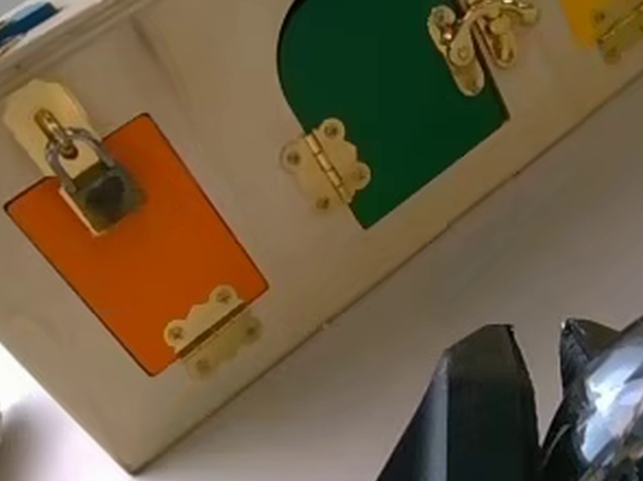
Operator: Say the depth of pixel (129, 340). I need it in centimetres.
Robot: 26.8
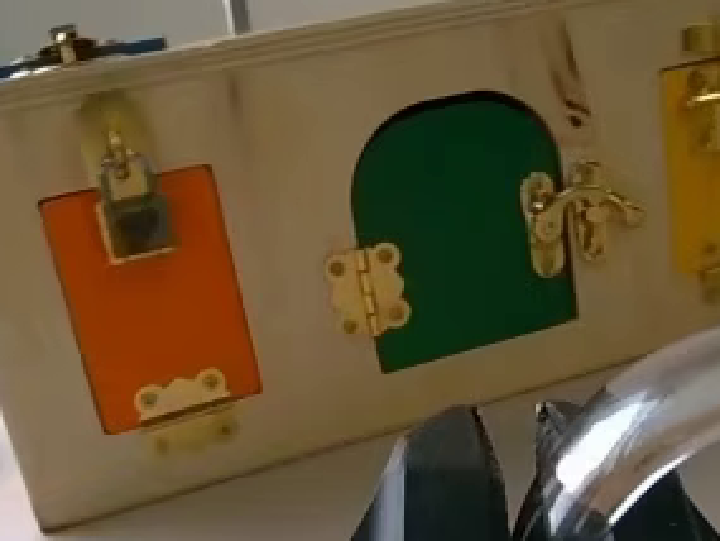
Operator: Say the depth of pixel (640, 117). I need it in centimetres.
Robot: 31.6
